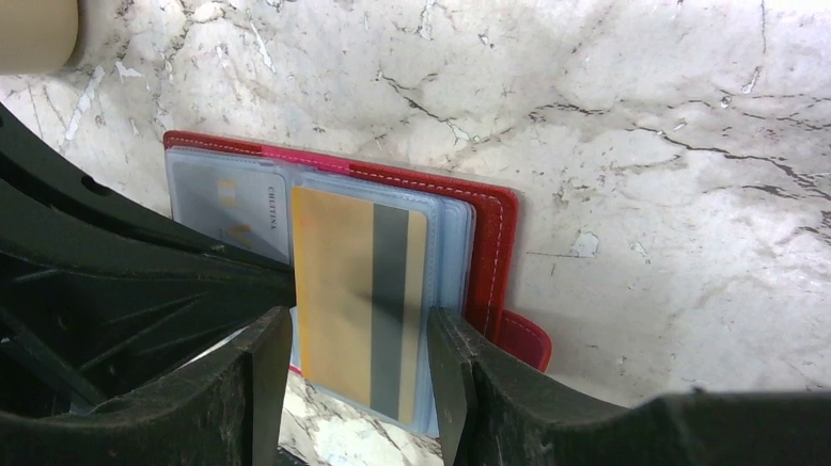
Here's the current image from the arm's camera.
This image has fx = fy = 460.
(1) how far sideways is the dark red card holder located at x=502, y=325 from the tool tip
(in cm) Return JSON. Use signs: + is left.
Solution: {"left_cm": -4.6}
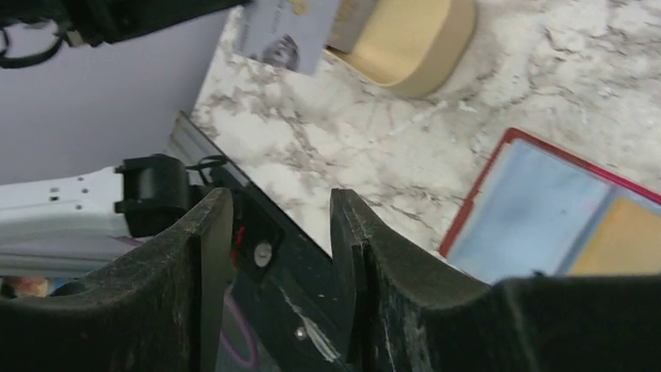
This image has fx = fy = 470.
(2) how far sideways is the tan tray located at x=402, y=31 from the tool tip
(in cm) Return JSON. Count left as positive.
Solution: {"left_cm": -10.2}
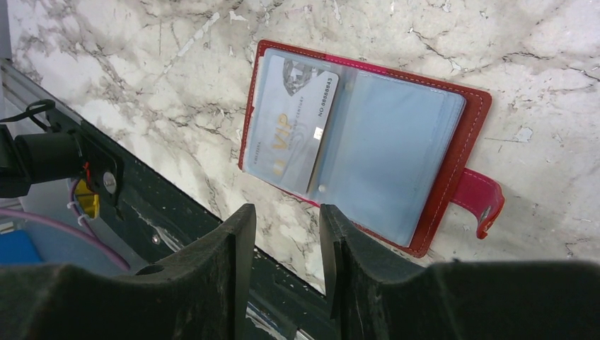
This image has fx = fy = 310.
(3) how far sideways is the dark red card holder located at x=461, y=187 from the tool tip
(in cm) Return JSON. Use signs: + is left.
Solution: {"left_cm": -9.7}
